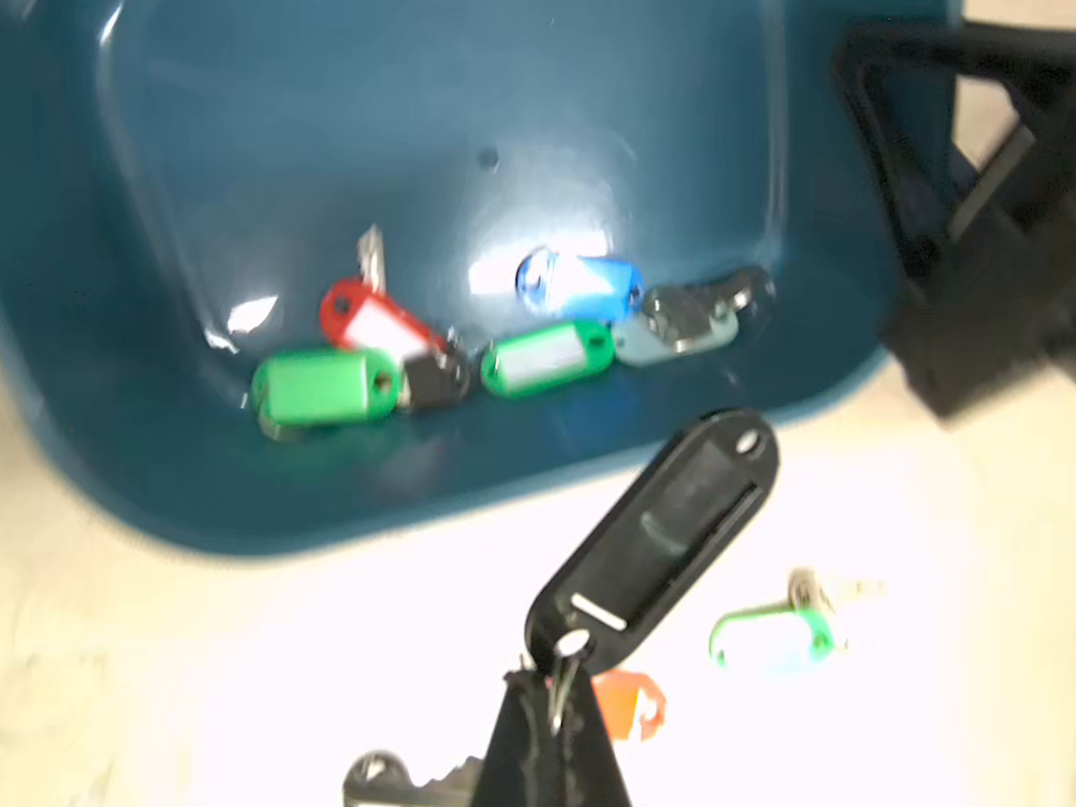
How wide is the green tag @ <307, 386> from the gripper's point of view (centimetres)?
About 2.2 cm, judging by the image.

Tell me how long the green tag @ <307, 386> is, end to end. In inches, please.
I'd say 1.9 in.

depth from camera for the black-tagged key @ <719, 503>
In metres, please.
Somewhere near 0.102 m.

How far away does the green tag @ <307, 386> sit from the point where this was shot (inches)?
I'd say 7.6 in.

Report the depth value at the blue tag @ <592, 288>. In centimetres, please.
Approximately 21.8 cm.

